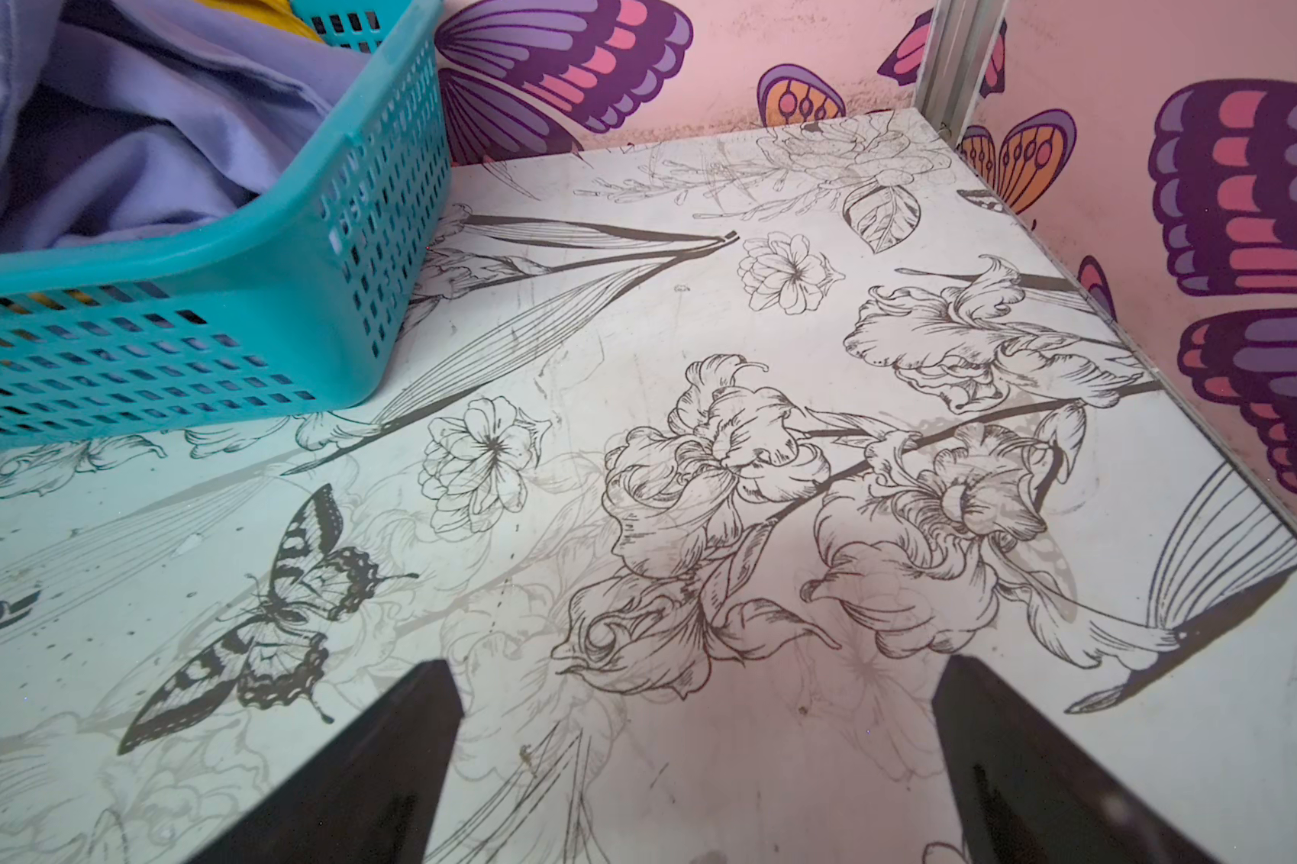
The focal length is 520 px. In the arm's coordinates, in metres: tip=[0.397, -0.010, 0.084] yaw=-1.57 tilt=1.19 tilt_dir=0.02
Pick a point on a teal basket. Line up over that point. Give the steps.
Teal basket: at (241, 318)
Where the gripper would land: (707, 765)
Error right in the image: about -0.163 m
Error up in the image: about 0.114 m
Image right, in the arm's axes = (cos(yaw), sin(yaw)) = (cos(-1.57), sin(-1.57)) = (0.001, -1.000)
Image up, in the arm's axes = (-sin(yaw), cos(yaw)) = (1.000, 0.001)
Move = error right * image right + error up * image up = -0.163 * (0.001, -1.000) + 0.114 * (1.000, 0.001) = (0.114, 0.163) m
Target = tip + move = (0.397, -0.010) + (0.114, 0.163) = (0.511, 0.153) m
Length of the move = sqrt(0.114^2 + 0.163^2) = 0.199 m
Lined up already (within 0.02 m)? 0.199 >= 0.02, so no
